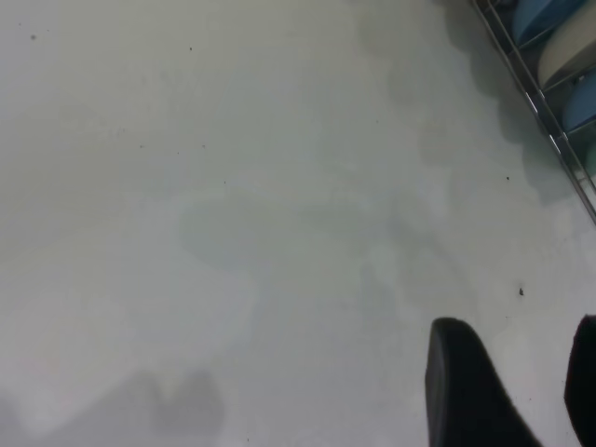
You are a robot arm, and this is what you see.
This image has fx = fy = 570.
[request] i need the depth for point (x=31, y=326)
[reply] Approx. 20.1 cm
[request] How far is point (x=10, y=306) from me, looking through this camera?
[reply] Approx. 19.9 cm
[request] Point (x=420, y=137) farther than point (x=419, y=335) by?
[reply] Approx. 4.9 cm
[request] Work out how far point (x=448, y=302) is from the camera's viewpoint.
[reply] Approx. 32.4 cm
